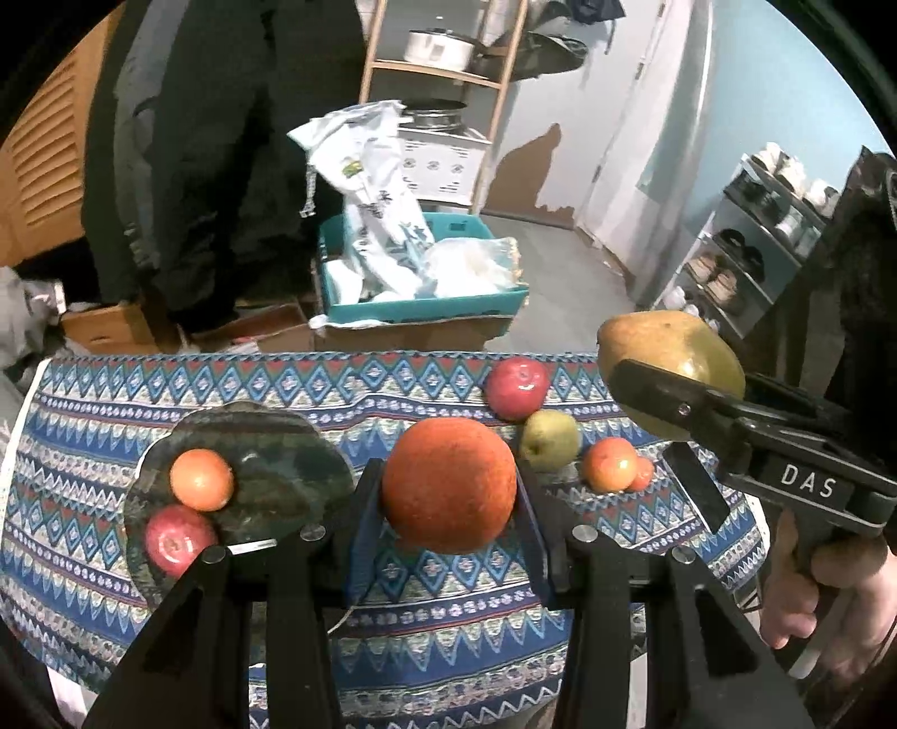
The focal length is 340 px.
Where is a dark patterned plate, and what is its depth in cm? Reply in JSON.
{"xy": [291, 476], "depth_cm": 30.0}
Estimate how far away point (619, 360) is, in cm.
13.6
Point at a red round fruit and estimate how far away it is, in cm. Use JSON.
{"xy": [643, 464], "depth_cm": 36.4}
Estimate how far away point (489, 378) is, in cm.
38.9
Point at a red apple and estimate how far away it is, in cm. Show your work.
Pixel: (518, 383)
Opposite edges: (505, 419), (525, 358)
Size in the image = sqrt((525 - 505)^2 + (419 - 358)^2) = 64 px
Real size ≈ 7.2 cm
Distance = focal length * real size / size in the image = 340 * 7.2 / 64 = 38.2 cm
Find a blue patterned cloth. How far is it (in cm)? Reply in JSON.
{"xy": [449, 641], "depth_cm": 22.5}
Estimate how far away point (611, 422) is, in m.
0.446
